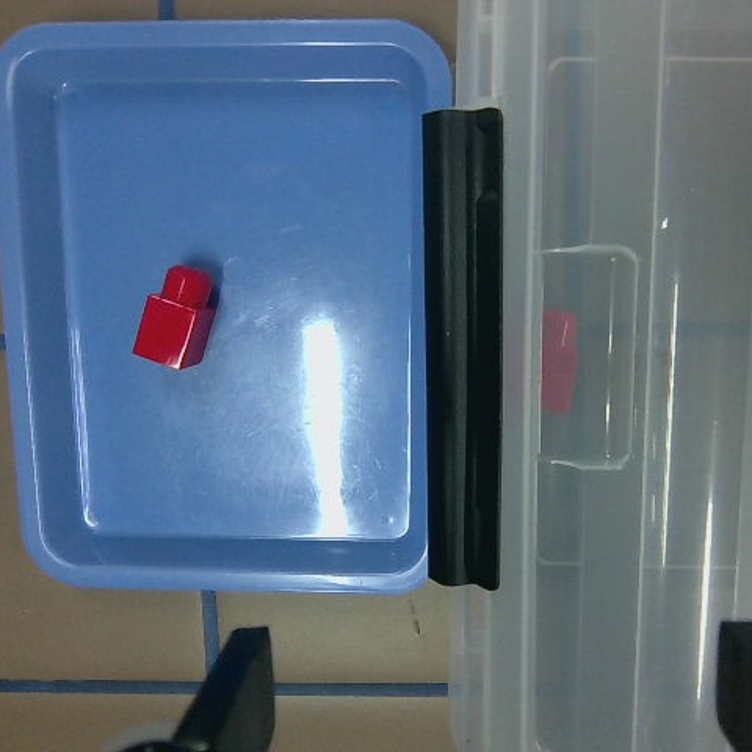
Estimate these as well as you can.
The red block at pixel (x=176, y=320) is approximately four centimetres in width.
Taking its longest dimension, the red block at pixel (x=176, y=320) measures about six centimetres.
